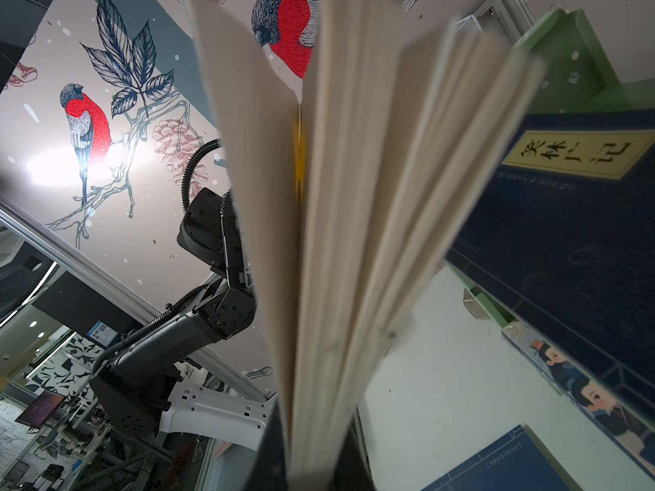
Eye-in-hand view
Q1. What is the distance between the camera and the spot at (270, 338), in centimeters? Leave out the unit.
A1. 6.0

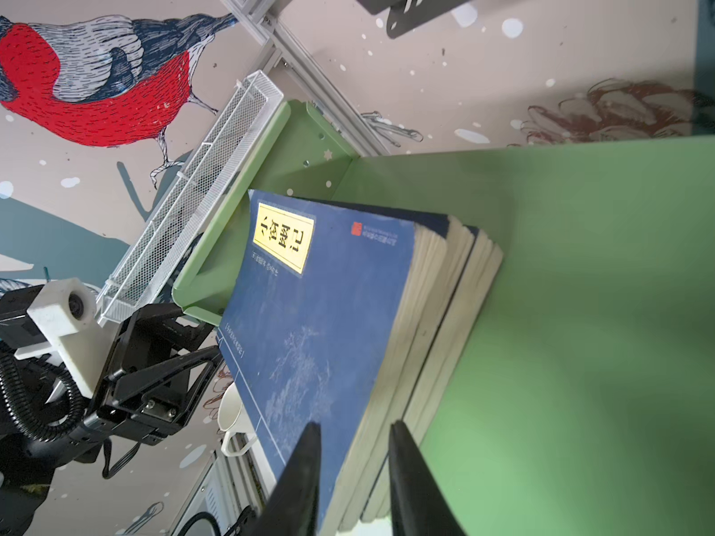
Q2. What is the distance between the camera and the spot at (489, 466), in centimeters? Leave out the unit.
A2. 12.3

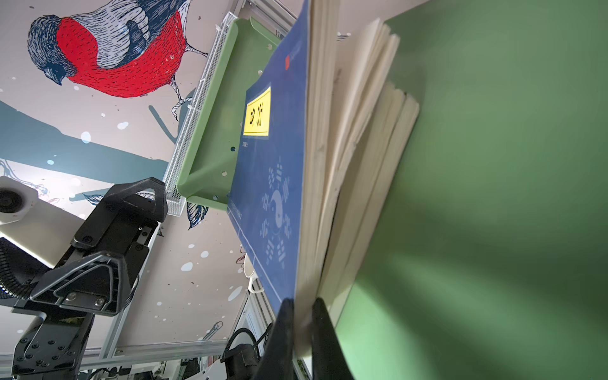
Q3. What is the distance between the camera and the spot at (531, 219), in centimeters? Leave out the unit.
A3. 6.8

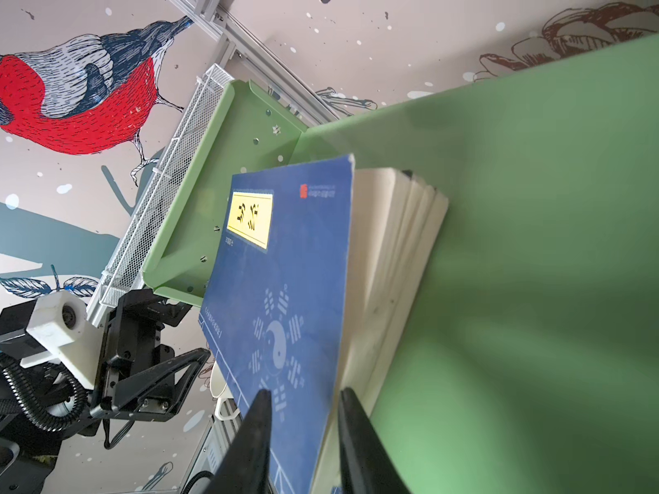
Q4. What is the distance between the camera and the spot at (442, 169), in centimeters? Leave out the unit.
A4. 14.8

